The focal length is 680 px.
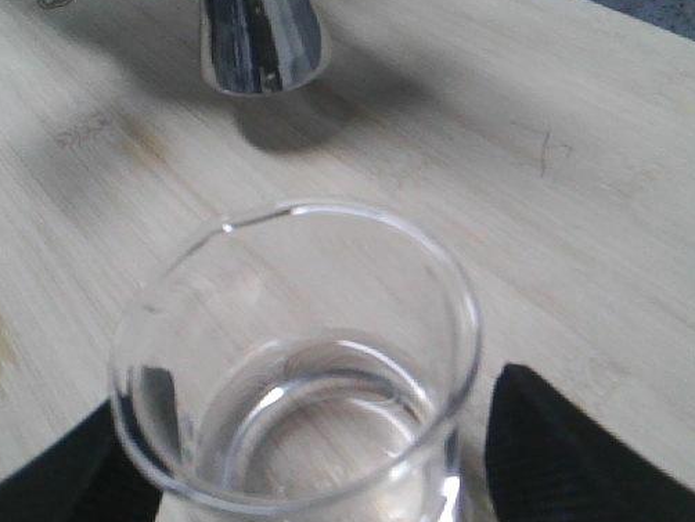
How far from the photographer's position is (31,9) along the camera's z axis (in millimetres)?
280

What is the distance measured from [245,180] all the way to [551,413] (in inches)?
5.01

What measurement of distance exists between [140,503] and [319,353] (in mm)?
48

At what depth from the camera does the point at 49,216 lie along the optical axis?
0.199 metres

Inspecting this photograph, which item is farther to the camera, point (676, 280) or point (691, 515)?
point (676, 280)

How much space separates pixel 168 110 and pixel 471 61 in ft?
0.340

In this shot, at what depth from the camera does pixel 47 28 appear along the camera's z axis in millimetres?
269

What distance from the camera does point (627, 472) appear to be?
0.082m

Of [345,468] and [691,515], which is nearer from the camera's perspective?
[691,515]

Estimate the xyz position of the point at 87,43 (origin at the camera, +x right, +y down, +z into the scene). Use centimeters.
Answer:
(-10.0, -8.4, 25.9)

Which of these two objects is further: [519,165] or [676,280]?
[519,165]

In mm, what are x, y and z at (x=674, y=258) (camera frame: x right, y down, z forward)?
(79, -1, 166)

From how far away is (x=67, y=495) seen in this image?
76 mm

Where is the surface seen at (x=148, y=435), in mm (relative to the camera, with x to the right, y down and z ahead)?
(-28, 24, 96)

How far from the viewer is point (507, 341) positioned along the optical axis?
15.5 centimetres

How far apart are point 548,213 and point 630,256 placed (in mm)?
23

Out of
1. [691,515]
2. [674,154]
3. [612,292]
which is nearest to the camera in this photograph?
[691,515]

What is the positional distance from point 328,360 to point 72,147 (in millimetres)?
131

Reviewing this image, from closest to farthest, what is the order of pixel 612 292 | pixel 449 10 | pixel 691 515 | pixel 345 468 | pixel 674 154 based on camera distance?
pixel 691 515, pixel 345 468, pixel 612 292, pixel 674 154, pixel 449 10

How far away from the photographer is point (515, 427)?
0.343 feet

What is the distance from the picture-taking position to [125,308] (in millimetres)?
173

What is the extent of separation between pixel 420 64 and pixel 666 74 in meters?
0.077

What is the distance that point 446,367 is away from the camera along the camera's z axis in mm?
128
